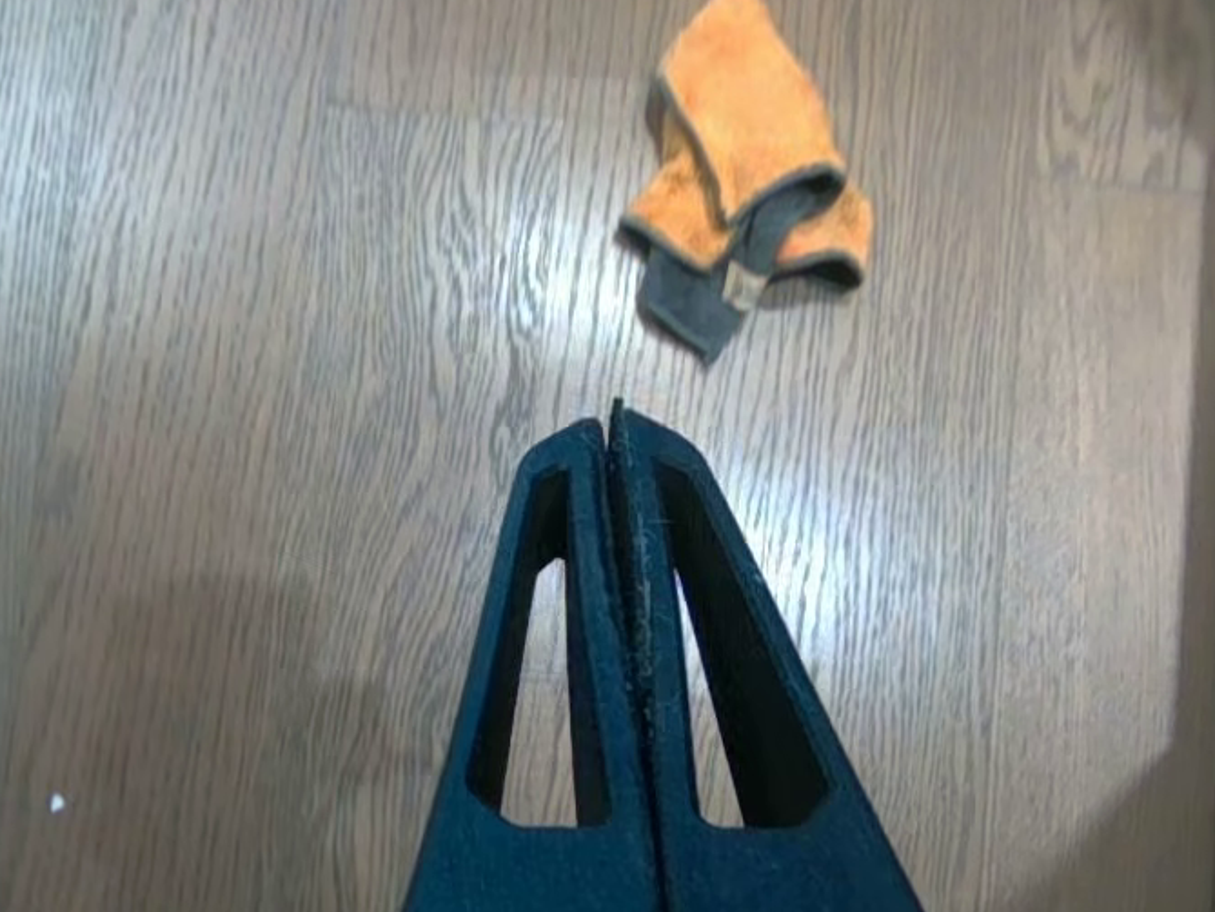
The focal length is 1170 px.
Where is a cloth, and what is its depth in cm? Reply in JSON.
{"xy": [749, 215], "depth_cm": 57.8}
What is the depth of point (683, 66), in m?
0.600
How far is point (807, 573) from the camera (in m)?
0.604
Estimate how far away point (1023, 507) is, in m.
0.609
